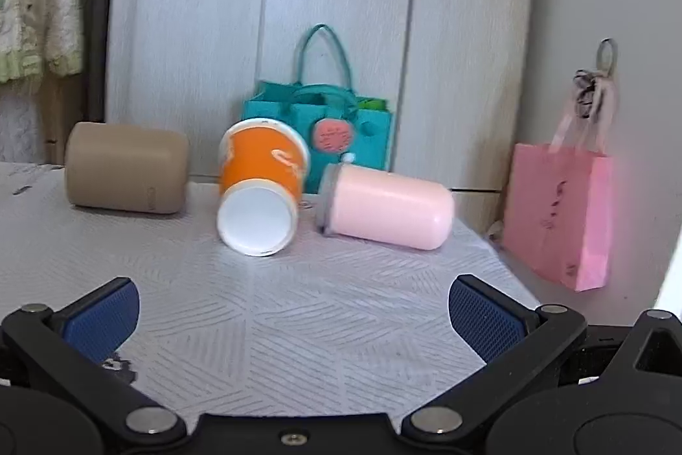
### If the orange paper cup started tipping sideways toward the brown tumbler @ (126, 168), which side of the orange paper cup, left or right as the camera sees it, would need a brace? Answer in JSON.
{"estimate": "left"}

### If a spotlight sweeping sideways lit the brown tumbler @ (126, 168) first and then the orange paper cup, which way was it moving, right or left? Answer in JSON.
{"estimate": "right"}

